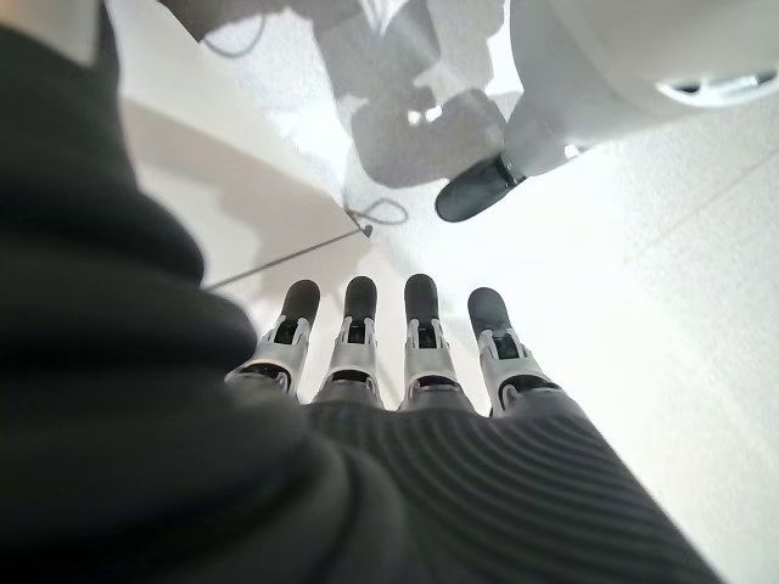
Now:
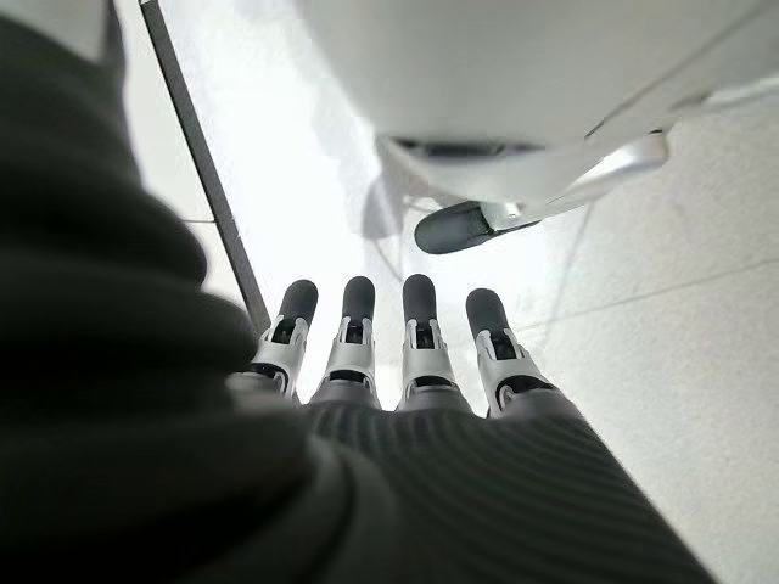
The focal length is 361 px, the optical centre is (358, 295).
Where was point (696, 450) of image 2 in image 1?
out of view
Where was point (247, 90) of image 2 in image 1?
[309, 100]
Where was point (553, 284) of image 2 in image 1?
[707, 152]
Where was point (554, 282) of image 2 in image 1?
[708, 150]
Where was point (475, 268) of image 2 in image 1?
[617, 171]
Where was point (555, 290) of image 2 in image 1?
[712, 157]
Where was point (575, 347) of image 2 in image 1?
[753, 207]
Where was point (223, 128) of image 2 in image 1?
[298, 147]
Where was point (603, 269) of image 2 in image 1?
[752, 117]
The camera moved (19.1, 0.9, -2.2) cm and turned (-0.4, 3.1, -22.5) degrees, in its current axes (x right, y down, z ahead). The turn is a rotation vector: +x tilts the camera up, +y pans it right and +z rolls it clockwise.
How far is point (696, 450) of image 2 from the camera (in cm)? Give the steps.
Same point in image 1: out of view, so can't triangulate
Depth by eye: about 48.3 cm
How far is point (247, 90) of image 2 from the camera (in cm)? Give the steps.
Same point in image 1: (309, 100)
Lens distortion: small
With the camera's turn undone = (309, 100) rotated by (0.4, -3.1, 22.5) degrees = (369, 88)
Disparity in x = 369 - 247 = 122 px
Pixels from centre = 369 - 358 = 11 px
Depth = (focal length * move right - pixels from centre * move ahead) / disparity = (361 * 19.1 - 11 * (-2.2)) / 122 = (6895.1 - (-24.2)) / 122 = 6919.3 / 122 = 56.7 cm
